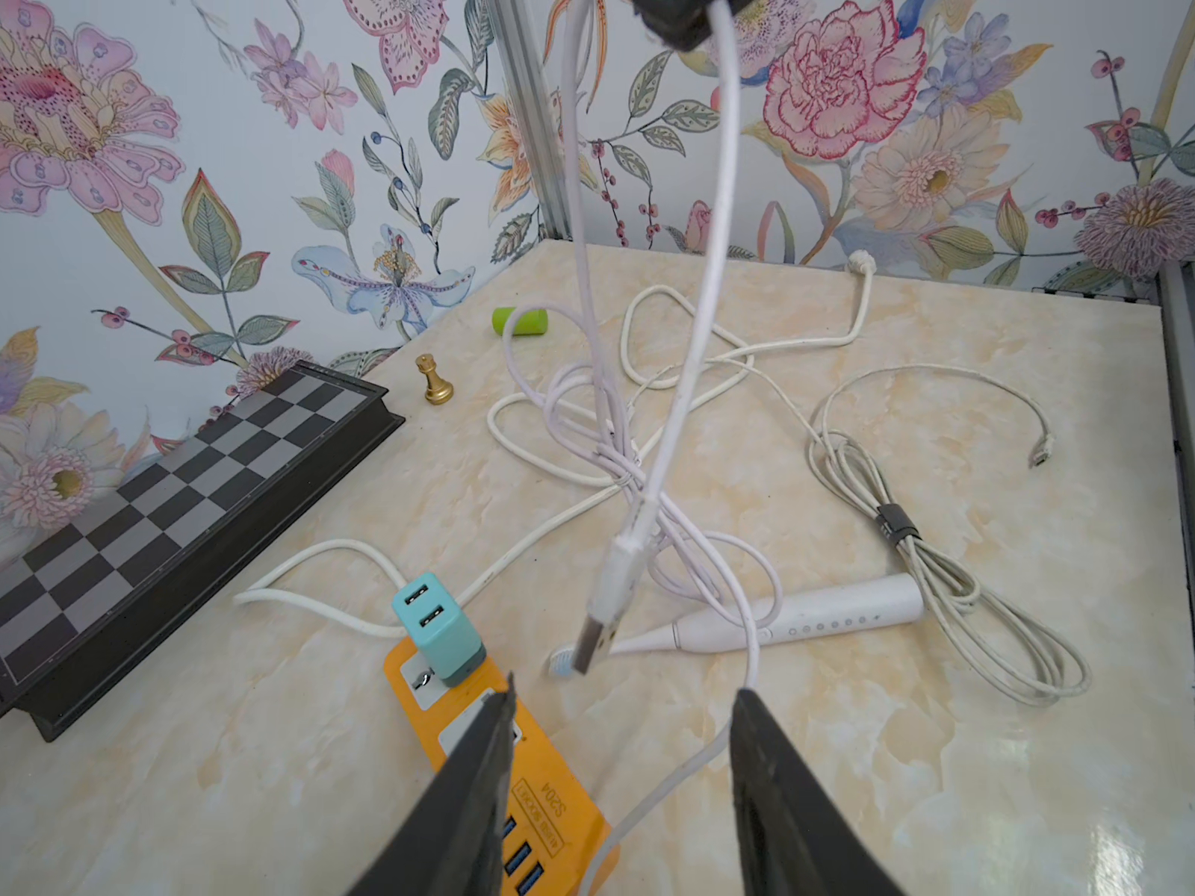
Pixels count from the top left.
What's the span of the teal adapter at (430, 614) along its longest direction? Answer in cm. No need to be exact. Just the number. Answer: 6
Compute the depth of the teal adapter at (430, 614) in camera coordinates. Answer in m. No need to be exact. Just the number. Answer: 0.26
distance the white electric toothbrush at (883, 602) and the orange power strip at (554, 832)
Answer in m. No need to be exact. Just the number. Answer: 0.20
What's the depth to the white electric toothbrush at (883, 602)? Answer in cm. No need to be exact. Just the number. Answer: 27
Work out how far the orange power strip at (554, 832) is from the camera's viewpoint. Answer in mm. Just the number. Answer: 223
